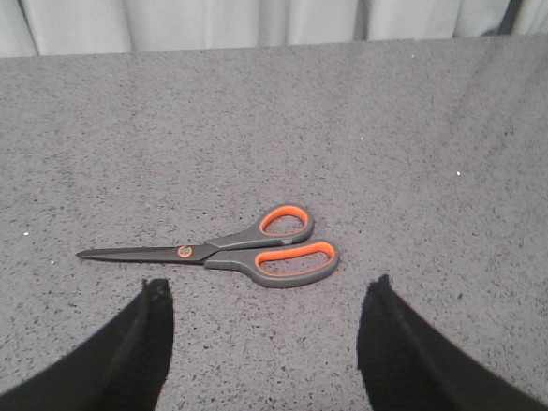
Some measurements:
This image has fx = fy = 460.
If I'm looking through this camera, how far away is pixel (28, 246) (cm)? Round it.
About 36 cm
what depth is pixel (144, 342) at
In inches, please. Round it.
About 3 in
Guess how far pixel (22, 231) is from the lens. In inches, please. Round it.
About 14 in
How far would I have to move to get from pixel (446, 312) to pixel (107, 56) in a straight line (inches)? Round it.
About 18 in
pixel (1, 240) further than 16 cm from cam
Yep
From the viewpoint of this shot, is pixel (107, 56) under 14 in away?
Nope
